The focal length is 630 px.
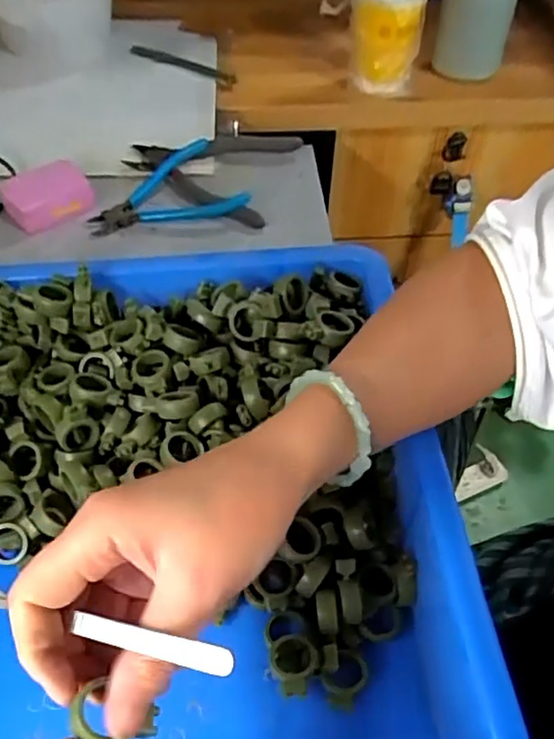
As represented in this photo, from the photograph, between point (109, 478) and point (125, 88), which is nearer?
point (109, 478)

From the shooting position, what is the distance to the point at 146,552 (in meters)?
0.23

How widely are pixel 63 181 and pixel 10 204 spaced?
0.175ft

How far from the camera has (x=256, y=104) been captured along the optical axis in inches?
31.00

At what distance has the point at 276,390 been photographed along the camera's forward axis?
399mm

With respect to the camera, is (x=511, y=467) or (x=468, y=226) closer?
(x=468, y=226)

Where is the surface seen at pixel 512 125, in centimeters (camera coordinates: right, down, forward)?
(27.8, -27.7, 82.4)

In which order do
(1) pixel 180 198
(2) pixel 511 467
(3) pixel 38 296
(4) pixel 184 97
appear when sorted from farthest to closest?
1. (2) pixel 511 467
2. (4) pixel 184 97
3. (1) pixel 180 198
4. (3) pixel 38 296

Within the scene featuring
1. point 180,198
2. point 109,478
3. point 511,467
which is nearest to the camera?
point 109,478

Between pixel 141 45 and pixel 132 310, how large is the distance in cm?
54.7

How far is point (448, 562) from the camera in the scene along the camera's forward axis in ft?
1.02

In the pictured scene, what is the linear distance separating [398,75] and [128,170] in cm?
32.8

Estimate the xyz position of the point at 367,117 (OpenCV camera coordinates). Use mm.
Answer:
(104, -279, 800)

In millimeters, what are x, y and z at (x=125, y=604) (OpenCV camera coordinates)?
(-68, 106, 265)

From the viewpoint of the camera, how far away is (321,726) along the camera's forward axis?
1.013 feet

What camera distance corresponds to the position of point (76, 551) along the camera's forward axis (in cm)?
22.8

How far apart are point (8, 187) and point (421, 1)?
1.513ft

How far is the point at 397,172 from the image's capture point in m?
0.86

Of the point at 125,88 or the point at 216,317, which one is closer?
the point at 216,317

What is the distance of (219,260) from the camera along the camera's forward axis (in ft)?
1.55

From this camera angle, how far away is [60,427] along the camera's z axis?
1.299ft

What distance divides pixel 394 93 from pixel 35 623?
0.74 metres

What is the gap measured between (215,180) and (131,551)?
21.44 inches
